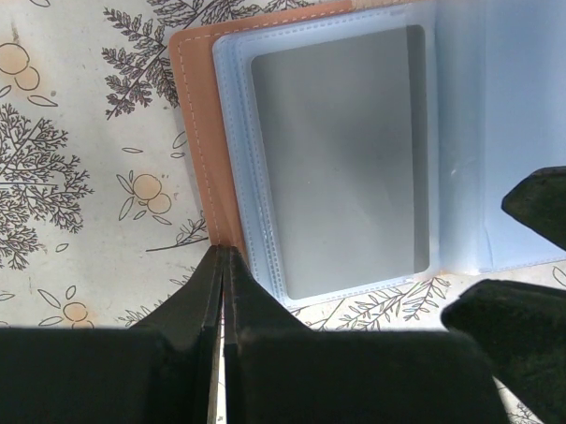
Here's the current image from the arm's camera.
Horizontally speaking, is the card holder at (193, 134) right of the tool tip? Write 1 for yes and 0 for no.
0
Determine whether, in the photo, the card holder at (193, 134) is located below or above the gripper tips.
Above.
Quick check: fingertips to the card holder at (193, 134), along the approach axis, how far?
0.022 meters.
